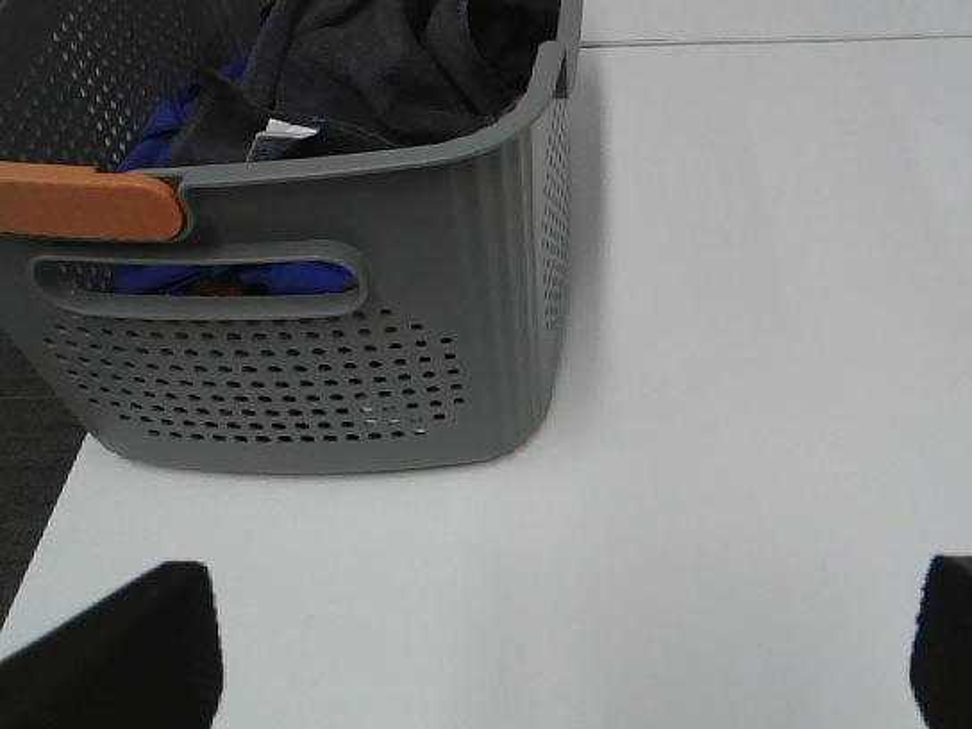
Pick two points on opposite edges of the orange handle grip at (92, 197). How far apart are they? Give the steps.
Real size ~ 2.4 cm
Endpoints: (90, 238), (94, 169)
Size in pixels = sqrt((94 - 90)**2 + (238 - 169)**2) = 69 px
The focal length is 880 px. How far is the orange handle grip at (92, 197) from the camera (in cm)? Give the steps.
Distance from the camera = focal length * real size / size in pixels = 880 * 2.4 / 69 = 30.6 cm
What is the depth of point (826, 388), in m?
0.462
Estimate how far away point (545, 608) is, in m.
0.388
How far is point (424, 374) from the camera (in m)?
0.375
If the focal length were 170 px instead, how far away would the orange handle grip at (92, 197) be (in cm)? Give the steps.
Distance from the camera = focal length * real size / size in pixels = 170 * 2.4 / 69 = 5.9 cm
